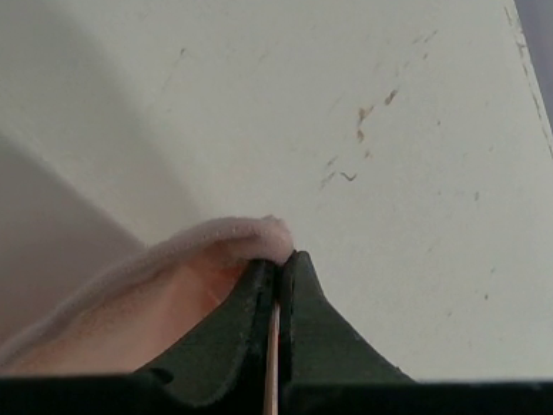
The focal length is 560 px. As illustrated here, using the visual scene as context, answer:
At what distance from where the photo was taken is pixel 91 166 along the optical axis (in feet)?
0.779

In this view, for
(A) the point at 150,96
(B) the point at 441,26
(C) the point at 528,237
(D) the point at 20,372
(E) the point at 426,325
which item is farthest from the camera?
(C) the point at 528,237

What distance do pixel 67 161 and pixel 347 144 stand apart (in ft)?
0.581

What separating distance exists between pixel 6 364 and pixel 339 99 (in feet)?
0.729

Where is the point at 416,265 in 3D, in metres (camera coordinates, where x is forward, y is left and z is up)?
(0.430, -0.109, -0.045)

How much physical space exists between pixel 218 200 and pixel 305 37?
106mm

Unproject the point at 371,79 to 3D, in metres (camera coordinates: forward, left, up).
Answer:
(0.357, -0.062, 0.084)

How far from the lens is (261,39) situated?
0.945ft

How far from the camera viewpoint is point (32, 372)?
23.0 centimetres

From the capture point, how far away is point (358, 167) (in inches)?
14.21

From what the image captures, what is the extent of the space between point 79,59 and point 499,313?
477mm

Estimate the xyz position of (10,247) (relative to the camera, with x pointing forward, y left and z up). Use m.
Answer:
(0.221, 0.101, -0.015)

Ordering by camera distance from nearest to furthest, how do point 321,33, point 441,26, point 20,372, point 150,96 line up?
point 20,372 → point 150,96 → point 321,33 → point 441,26

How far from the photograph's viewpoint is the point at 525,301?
0.600 metres

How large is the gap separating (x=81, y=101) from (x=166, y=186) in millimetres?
55

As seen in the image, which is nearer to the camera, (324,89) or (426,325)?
(324,89)

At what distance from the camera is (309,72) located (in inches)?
12.46

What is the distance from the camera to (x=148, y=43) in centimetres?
24.5

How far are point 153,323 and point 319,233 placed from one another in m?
0.129

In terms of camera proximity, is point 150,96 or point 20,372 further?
point 150,96

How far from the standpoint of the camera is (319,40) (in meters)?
0.318

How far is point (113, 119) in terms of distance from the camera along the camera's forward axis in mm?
240
